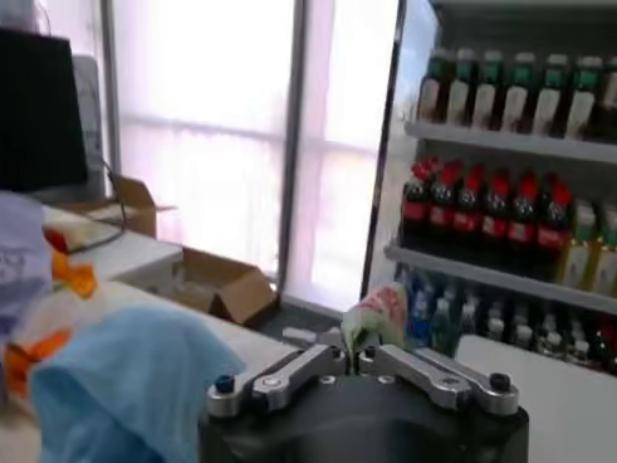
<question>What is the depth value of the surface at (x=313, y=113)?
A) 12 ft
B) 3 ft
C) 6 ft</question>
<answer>C)</answer>
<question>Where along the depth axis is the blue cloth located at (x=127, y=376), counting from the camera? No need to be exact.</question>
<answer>1 ft</answer>
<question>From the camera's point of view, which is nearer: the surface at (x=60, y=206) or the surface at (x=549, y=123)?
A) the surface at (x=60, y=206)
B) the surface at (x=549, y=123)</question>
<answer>B)</answer>
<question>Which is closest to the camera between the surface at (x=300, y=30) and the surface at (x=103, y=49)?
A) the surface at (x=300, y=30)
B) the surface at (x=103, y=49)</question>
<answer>A)</answer>
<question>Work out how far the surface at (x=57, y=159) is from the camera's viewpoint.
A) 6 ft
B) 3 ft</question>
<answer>B)</answer>
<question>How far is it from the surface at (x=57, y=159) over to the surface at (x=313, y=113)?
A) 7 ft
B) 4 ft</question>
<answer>B)</answer>
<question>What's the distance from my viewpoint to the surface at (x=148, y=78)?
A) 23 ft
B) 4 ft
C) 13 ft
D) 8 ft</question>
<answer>D)</answer>
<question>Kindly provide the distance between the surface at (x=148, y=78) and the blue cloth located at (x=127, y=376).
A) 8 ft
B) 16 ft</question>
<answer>A)</answer>
